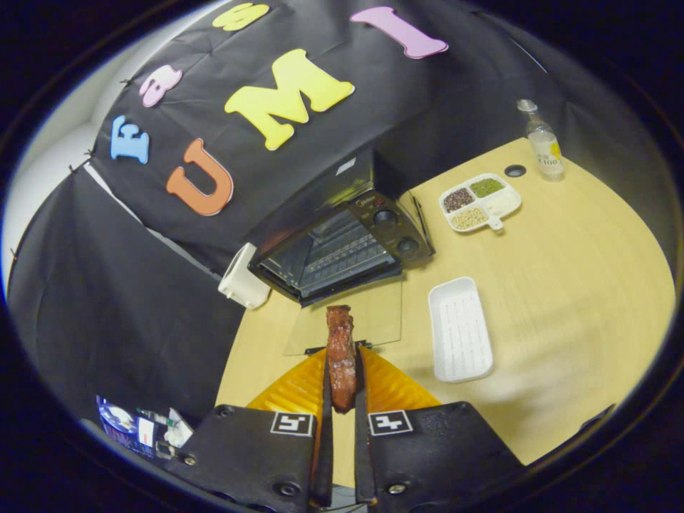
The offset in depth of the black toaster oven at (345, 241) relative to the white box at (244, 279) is -0.14 m.
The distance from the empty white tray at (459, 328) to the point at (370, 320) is 0.18 m.
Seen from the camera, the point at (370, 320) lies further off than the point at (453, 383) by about 0.19 m.
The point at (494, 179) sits 0.42 m from the camera.
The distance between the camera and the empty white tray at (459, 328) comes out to 0.27 m.
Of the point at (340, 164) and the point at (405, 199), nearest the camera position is the point at (405, 199).
